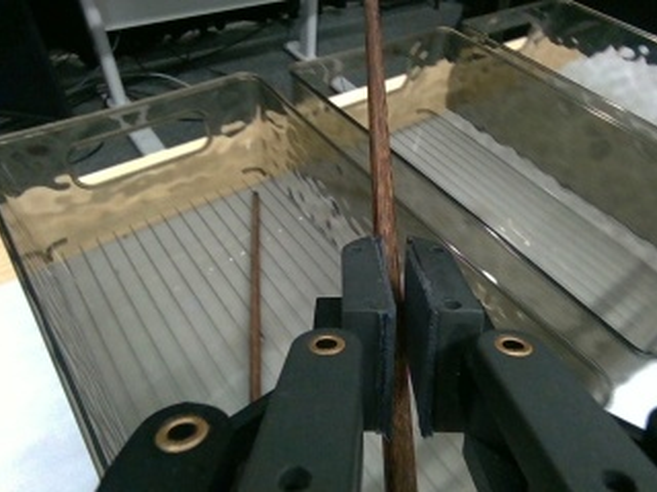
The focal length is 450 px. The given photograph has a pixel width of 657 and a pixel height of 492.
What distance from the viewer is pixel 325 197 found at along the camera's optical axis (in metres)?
0.273

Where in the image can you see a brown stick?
(380, 154)

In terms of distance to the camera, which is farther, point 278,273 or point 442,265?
point 278,273

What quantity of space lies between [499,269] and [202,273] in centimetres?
17.0

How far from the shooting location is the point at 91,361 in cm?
23.3

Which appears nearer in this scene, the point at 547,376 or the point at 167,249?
the point at 547,376

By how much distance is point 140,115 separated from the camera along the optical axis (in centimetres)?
26.1

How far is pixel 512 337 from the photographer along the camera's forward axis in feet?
0.235

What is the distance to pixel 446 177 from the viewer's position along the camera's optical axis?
345 mm

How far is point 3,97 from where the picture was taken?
1245 millimetres

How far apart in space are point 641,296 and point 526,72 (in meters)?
0.176

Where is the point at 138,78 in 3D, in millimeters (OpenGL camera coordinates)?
(-686, 606, -1646)

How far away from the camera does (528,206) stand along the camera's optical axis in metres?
0.328

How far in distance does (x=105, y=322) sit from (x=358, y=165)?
6.34 inches

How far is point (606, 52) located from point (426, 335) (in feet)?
1.528

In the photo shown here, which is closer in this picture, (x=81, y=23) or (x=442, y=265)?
(x=442, y=265)

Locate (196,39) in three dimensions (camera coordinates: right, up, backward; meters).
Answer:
(-0.542, 0.848, -1.856)

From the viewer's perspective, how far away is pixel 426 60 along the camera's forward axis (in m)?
0.365
